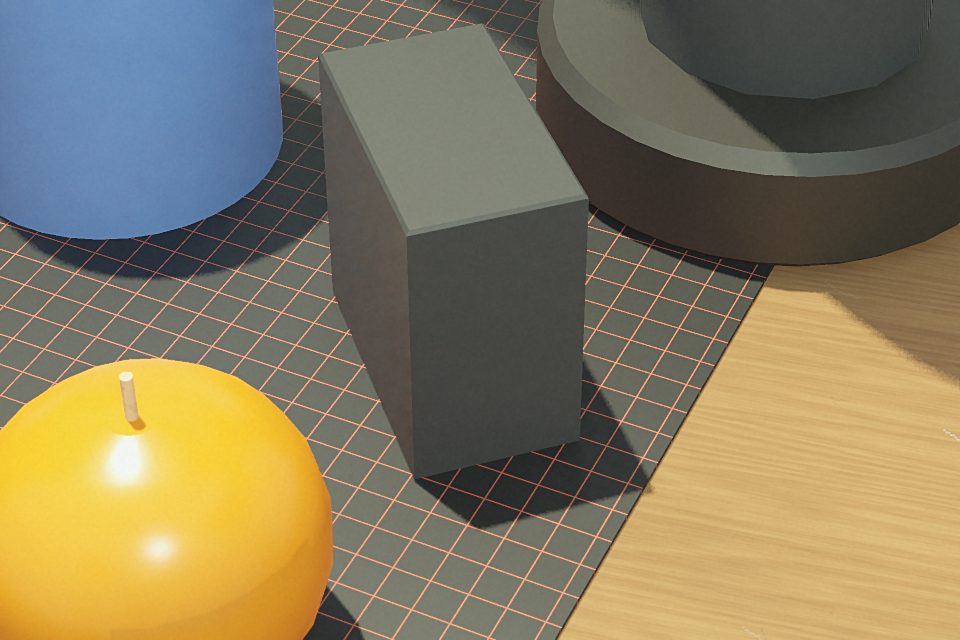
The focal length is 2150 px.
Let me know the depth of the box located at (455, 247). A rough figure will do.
44 cm

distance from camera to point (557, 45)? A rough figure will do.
55 cm

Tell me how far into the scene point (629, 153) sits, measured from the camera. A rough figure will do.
53 cm

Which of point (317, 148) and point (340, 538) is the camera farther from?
Point (317, 148)

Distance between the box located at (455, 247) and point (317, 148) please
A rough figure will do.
14 cm

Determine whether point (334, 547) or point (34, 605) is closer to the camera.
Point (34, 605)

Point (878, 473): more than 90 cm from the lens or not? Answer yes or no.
No

